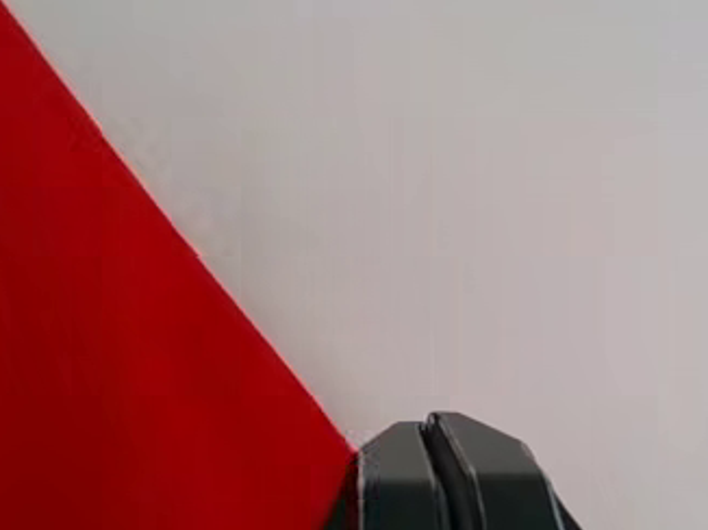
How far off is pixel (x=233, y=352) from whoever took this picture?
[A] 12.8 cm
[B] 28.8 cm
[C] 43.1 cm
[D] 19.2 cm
[A] 12.8 cm

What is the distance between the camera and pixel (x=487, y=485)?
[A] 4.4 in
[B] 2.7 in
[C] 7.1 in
[B] 2.7 in

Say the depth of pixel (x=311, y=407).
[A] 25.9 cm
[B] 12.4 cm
[B] 12.4 cm

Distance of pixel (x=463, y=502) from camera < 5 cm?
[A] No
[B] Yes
[A] No

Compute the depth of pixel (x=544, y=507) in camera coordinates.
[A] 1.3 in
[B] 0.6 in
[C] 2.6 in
[C] 2.6 in

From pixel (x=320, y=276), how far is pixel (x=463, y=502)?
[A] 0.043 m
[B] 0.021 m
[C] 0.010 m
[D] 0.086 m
[D] 0.086 m

